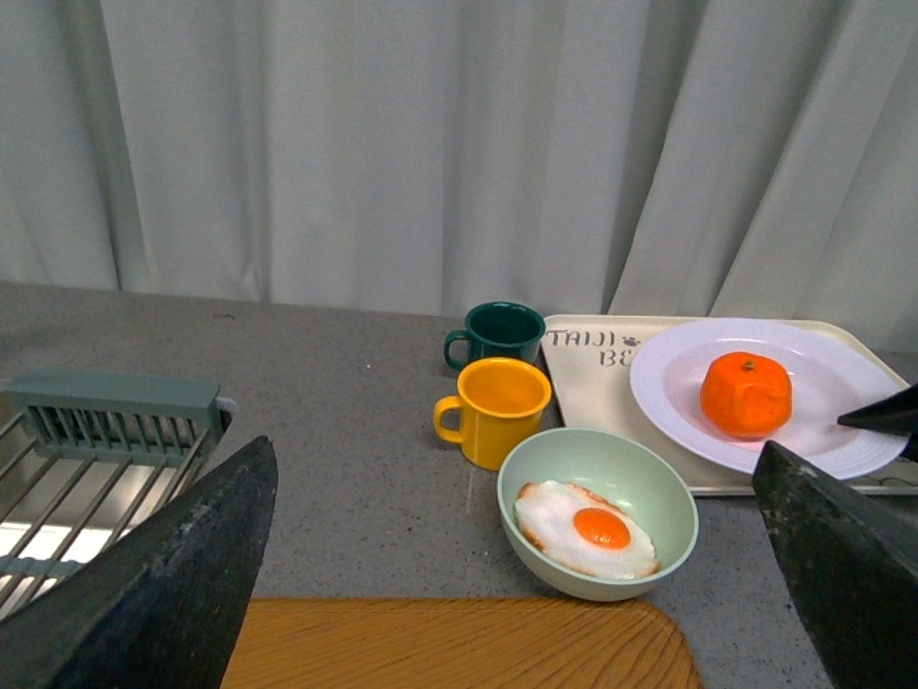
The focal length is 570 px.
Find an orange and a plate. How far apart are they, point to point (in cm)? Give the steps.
Orange: at (748, 386), depth ≈ 49.4 cm
Plate: at (834, 379), depth ≈ 57.3 cm
Gap in the image plane ≈ 12.8 cm
Depth gap = 57.3 − 49.4 = 7.9 cm
Straight-line distance = √(gap in the image plane² + depth gap²) = √(12.8² + 7.9²) = 15.0 cm
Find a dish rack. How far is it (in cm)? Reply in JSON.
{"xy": [101, 445], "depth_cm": 55.4}
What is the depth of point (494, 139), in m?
0.577
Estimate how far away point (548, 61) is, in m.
0.533
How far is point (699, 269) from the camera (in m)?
0.656
